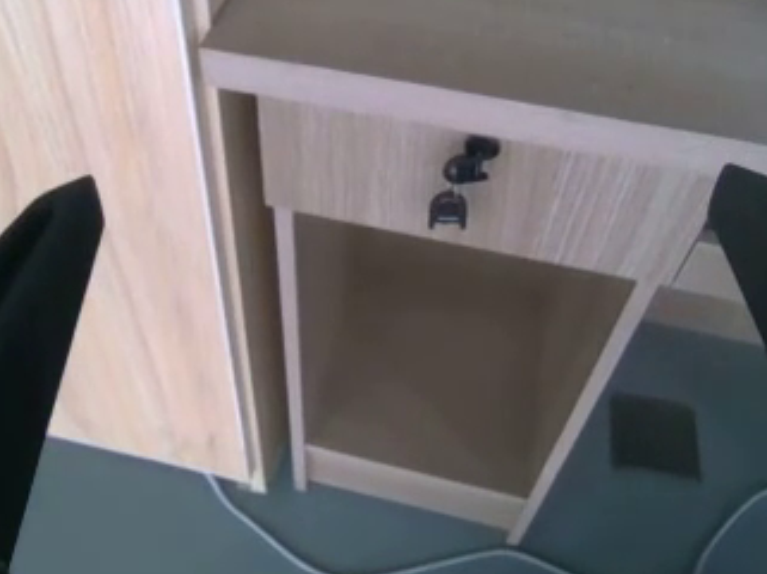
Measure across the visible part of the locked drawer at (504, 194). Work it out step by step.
Real size ~ 28.6 cm
Opposite edges: (262, 148), (696, 232)
Apparent size = sqrt((696 - 262)**2 + (232 - 148)**2) = 442 px
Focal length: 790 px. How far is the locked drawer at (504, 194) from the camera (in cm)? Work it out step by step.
Distance = focal length * real size / apparent size = 790 * 28.6 / 442 = 51.1 cm
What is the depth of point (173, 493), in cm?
102.7
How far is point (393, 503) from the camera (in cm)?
102.5
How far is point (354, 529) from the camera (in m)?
1.006
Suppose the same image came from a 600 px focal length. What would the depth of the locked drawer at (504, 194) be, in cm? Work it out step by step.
Distance = focal length * real size / apparent size = 600 * 28.6 / 442 = 38.8 cm
